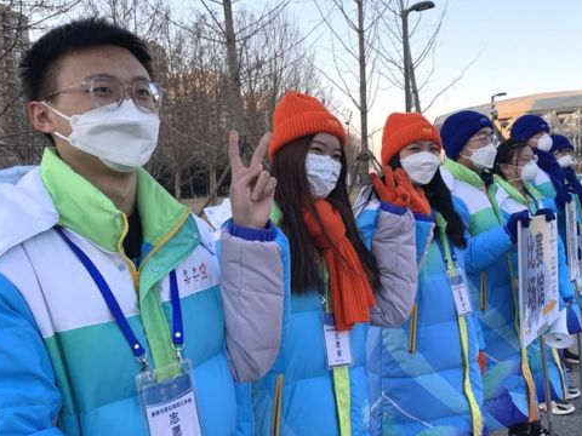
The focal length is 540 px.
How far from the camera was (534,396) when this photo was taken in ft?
10.5

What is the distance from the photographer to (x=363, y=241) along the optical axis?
2.33 meters

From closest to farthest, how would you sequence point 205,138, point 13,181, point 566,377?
point 13,181, point 566,377, point 205,138

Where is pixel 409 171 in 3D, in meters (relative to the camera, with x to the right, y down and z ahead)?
(0.65, -0.26, 2.97)

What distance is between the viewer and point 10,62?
16.7 feet

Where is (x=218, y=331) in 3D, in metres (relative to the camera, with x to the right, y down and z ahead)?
(-0.20, 0.31, 1.49)

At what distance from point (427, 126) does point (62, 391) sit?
7.89ft

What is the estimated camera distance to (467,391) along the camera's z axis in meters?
2.54

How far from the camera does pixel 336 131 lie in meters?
2.28

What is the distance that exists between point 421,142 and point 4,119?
6860 millimetres

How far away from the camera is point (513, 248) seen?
307 cm

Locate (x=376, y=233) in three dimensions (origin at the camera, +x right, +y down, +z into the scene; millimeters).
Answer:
(376, 67, 2384)

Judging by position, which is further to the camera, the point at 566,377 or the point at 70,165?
the point at 566,377

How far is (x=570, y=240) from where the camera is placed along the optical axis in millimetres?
4109

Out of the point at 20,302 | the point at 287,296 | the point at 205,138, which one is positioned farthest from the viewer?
the point at 205,138

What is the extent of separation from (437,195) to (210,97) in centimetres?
821

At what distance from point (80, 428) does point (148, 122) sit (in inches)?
30.5

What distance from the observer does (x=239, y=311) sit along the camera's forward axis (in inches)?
60.7

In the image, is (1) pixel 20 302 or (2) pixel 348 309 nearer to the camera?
(1) pixel 20 302

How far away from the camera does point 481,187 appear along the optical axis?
338 cm

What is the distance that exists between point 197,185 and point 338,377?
36.3 metres

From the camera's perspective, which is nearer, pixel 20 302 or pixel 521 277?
pixel 20 302

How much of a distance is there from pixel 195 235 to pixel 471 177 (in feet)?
7.57
